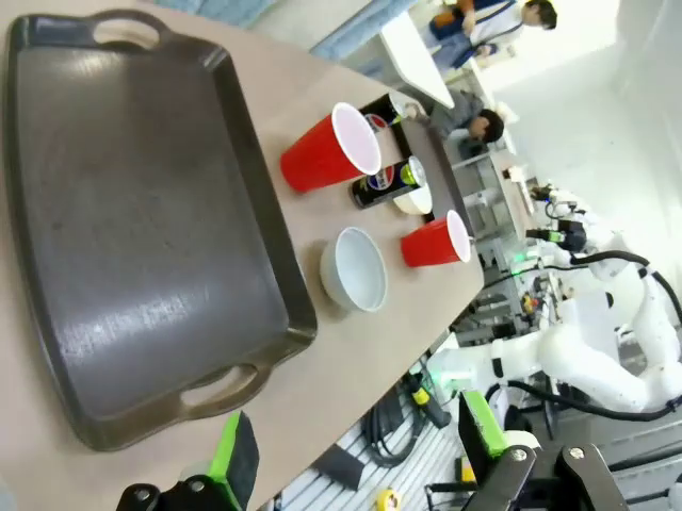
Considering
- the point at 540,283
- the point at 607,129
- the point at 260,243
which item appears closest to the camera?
the point at 260,243

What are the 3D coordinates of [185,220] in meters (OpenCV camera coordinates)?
(-0.147, -0.038, 0.346)

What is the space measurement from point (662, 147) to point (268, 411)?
4.264 m

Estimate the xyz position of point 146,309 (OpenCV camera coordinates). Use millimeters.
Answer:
(-160, 40, 291)

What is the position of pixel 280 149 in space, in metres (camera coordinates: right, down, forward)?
(-0.079, -0.148, 0.493)

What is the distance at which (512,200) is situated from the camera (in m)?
2.211

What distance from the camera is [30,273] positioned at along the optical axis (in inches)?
8.44

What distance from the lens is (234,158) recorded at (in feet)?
1.376

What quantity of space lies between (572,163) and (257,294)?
4.013 meters

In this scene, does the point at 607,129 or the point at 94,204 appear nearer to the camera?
the point at 94,204

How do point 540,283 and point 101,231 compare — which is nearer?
point 101,231

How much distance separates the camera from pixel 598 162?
322.6 centimetres

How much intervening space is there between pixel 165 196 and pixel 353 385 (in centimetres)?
32.3

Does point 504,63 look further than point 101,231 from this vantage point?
Yes

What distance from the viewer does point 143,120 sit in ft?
1.071

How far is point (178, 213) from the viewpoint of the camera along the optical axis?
34.0 cm

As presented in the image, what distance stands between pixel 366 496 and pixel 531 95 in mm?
3967

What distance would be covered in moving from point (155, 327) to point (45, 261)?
107 millimetres

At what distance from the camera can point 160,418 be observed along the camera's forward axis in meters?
0.254

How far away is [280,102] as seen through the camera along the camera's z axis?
1.708 feet

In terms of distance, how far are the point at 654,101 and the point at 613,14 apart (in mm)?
966

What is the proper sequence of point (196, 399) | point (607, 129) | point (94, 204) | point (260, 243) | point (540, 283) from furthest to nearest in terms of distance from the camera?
point (607, 129)
point (540, 283)
point (260, 243)
point (196, 399)
point (94, 204)

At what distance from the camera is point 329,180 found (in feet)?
1.552
